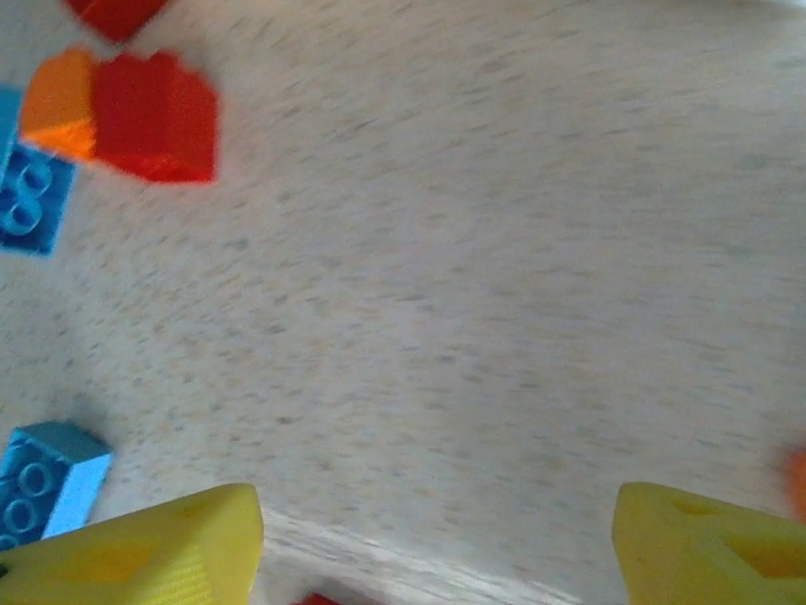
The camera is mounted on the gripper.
Turning the image 90 degrees counterclockwise, in which half would the red block seen at 155,109 land, top or bottom?
Answer: bottom
Pushing the orange brick seen at 57,120 rightward: does that bring it nearer the image centre?
Answer: yes
If x were measured leftward from the right edge, which of the red block seen at 155,109 and the image centre would have the higher x, the centre or the object?
Answer: the object
